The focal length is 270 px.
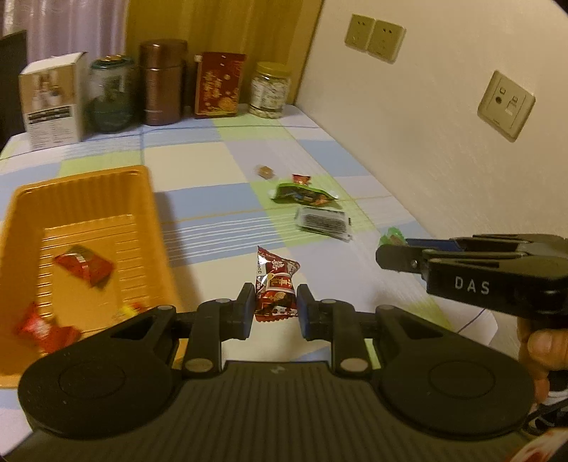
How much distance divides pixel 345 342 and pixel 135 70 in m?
0.617

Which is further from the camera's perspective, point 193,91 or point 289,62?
point 289,62

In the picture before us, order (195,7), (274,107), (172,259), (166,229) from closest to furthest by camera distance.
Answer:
(172,259) → (166,229) → (195,7) → (274,107)

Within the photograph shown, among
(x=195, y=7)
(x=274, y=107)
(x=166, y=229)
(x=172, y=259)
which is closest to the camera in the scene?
(x=172, y=259)

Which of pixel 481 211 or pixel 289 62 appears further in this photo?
pixel 289 62

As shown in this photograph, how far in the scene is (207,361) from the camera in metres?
0.062

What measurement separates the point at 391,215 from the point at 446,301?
0.648 ft

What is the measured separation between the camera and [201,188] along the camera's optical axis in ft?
1.356

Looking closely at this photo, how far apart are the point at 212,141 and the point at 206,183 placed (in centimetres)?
14.9

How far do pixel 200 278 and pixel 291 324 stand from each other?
11.9 centimetres

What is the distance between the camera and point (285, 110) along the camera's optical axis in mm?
730

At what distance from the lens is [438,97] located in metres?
0.380

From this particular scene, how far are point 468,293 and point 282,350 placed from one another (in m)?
0.205

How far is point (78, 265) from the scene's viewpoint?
0.235 meters

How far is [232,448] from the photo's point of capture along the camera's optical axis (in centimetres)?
3.5

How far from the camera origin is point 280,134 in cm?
60.7

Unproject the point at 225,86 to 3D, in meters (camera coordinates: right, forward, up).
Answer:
(-0.119, 0.556, 0.324)

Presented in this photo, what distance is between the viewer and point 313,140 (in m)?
0.627

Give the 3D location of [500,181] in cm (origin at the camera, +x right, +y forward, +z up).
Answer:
(36.5, 31.1, 7.1)

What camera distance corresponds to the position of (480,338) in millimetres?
301

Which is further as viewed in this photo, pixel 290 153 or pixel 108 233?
pixel 290 153

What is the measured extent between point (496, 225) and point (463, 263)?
34.9 cm

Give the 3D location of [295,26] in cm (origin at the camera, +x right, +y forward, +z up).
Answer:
(5.3, 58.4, 54.7)
